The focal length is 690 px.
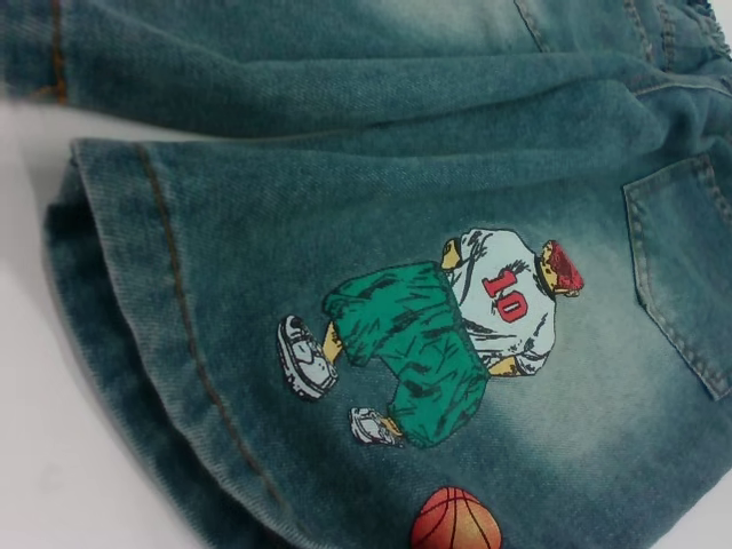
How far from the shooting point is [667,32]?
44.7cm

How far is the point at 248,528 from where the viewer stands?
17.2cm

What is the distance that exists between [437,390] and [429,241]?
55 millimetres

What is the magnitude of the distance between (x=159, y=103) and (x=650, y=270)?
25.2cm

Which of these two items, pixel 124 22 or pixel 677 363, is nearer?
pixel 124 22

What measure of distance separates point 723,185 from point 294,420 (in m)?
0.34

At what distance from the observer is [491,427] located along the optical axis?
23.8 cm

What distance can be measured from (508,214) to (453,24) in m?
0.09

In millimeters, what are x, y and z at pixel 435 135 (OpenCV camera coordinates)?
(29, -54, 260)

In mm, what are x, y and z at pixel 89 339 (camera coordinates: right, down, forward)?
(-63, 14, 163)

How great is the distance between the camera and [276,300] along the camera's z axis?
19.8 cm

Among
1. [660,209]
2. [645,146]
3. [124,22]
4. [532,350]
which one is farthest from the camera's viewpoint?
[660,209]

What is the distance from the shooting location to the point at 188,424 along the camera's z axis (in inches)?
6.69

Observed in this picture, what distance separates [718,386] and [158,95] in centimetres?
29.5

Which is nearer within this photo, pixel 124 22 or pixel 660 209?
pixel 124 22

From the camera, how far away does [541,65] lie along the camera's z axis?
0.943ft

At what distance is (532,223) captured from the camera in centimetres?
29.5

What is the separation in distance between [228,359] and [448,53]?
18.4cm

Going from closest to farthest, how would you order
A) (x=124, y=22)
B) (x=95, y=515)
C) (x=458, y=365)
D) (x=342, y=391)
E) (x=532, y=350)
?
1. (x=95, y=515)
2. (x=124, y=22)
3. (x=342, y=391)
4. (x=458, y=365)
5. (x=532, y=350)

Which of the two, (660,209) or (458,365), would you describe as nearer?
(458,365)

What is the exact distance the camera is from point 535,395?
0.850 ft

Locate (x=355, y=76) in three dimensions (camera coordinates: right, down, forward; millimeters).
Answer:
(-1, -66, 225)

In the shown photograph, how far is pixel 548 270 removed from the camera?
28.9 centimetres
